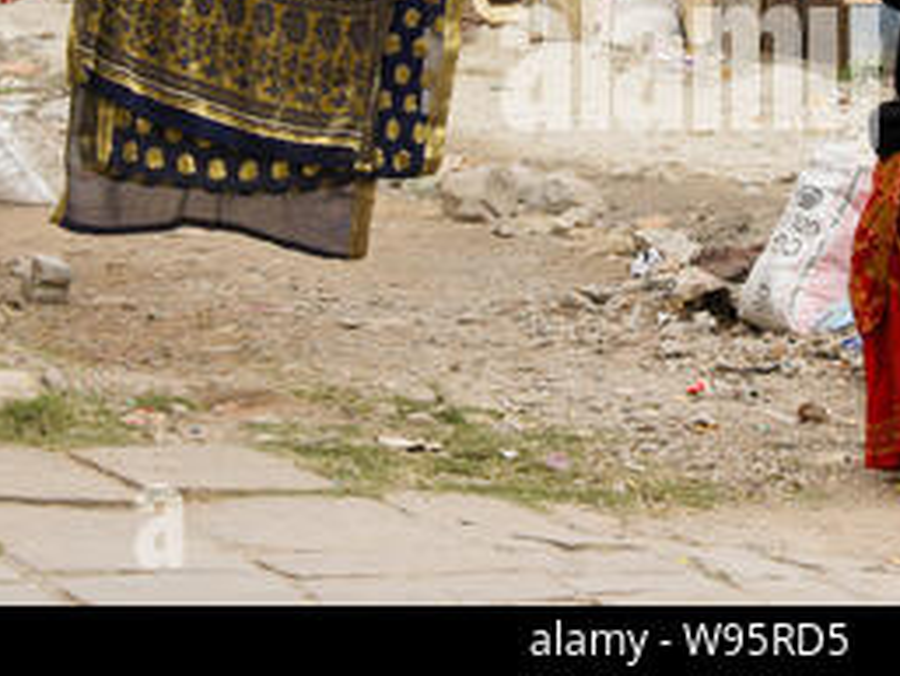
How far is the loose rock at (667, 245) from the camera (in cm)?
1560.2
